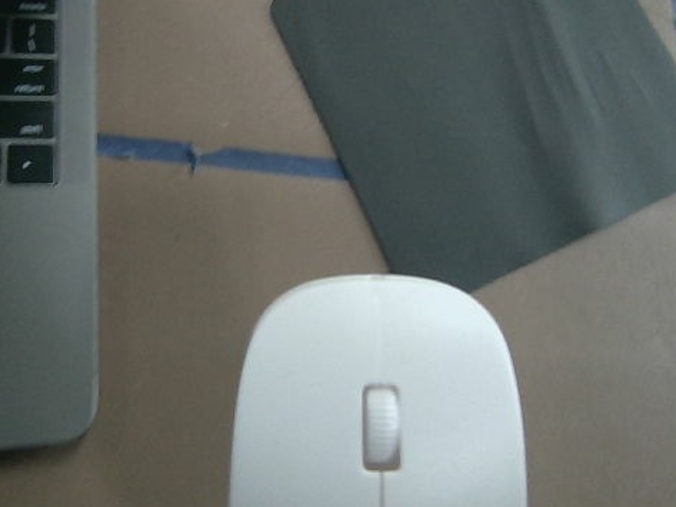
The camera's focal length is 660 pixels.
Find the distance between the point at (182,116) and the camera.
28.7 centimeters.
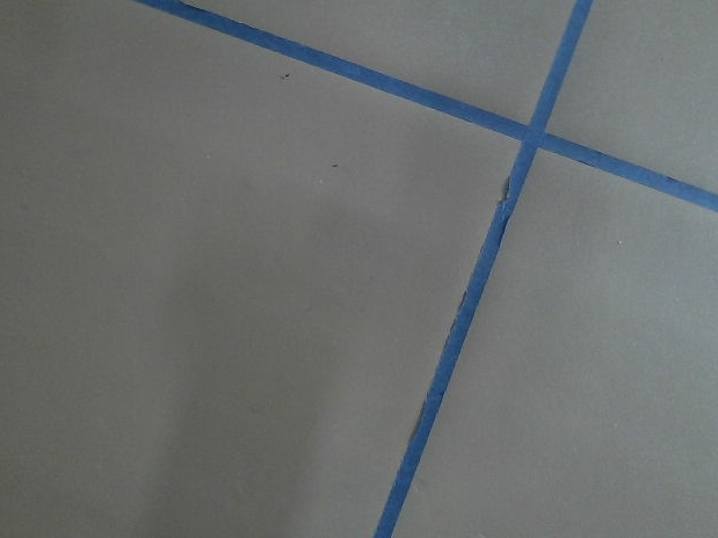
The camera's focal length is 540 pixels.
Find the distance between the point at (311,91) and the camera.
33.9 centimeters.
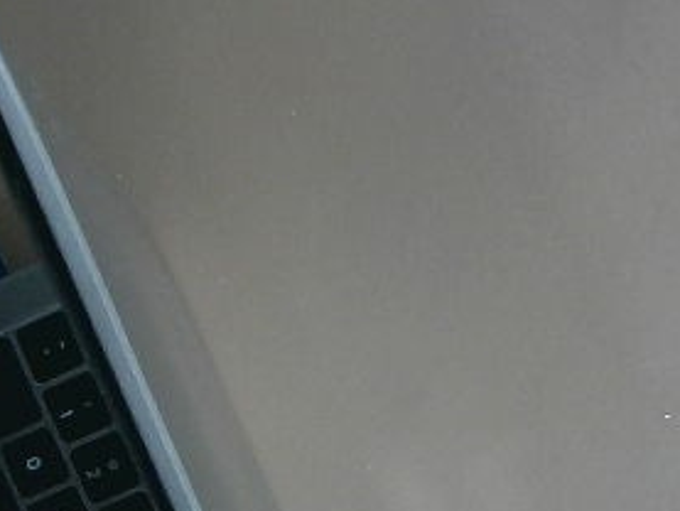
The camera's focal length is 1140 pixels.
Find the distance between the point at (214,234) and the camera.
33.2 centimeters.
